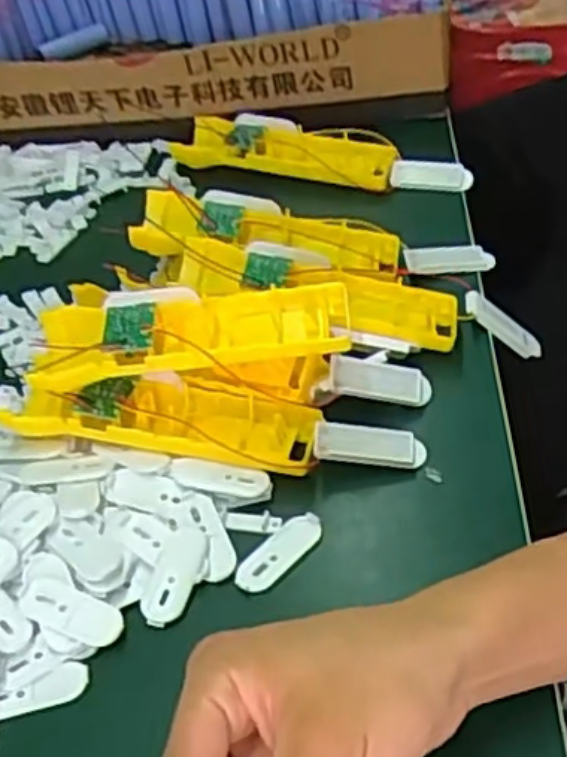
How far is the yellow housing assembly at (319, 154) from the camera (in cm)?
66.6
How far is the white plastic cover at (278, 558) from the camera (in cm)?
43.9
